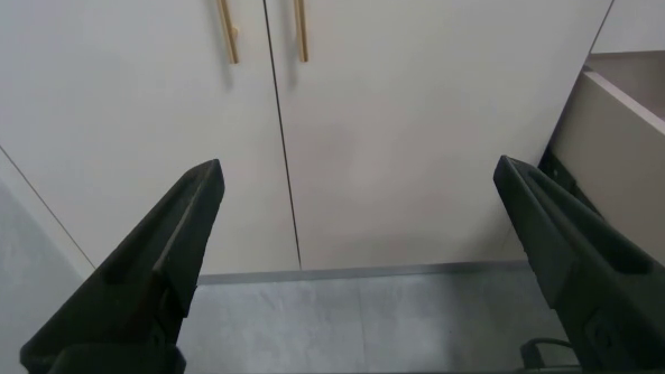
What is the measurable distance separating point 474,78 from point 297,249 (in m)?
0.437

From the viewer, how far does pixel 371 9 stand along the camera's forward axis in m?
0.412

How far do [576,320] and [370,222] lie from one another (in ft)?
1.922

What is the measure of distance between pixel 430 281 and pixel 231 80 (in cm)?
64.9

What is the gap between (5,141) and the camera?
1.628 feet

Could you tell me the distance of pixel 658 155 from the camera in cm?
39.8

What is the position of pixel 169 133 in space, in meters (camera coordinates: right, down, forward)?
(-0.228, -0.075, 0.508)

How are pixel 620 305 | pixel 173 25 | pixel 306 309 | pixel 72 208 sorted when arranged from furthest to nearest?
pixel 306 309 → pixel 72 208 → pixel 173 25 → pixel 620 305

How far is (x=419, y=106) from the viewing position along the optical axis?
0.505 meters

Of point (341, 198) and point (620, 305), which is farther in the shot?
point (341, 198)

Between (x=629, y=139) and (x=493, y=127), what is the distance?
0.538 ft

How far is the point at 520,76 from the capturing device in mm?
482

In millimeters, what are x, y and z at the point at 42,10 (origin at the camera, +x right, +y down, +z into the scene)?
(-316, -192, 388)

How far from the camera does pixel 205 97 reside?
47.5 centimetres

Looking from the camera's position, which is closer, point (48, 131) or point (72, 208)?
point (48, 131)

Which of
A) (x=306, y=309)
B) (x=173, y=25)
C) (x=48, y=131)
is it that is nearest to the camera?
(x=173, y=25)

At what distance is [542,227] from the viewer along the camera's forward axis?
0.096 meters

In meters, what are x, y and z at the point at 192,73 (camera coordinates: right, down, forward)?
(-0.174, -0.142, 0.450)

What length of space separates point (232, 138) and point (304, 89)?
0.130m

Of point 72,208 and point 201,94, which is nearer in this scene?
point 201,94

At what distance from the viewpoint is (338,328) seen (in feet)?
2.592

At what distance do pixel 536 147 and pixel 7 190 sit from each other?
83.6 centimetres

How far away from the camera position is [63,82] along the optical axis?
0.445 meters
